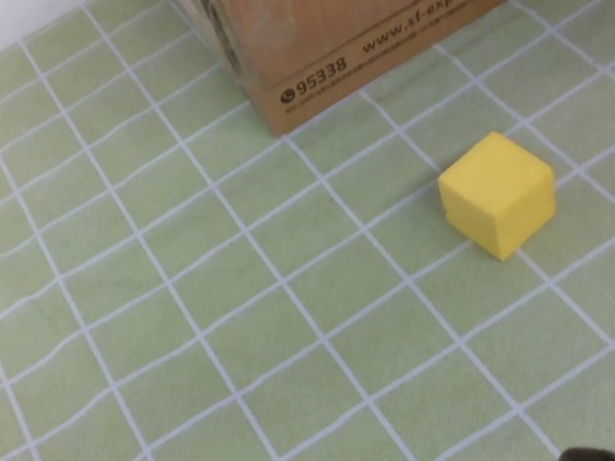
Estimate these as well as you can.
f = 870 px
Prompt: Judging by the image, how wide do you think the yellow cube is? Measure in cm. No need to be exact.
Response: Around 5 cm across.

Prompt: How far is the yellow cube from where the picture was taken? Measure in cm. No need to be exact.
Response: Somewhere near 38 cm.

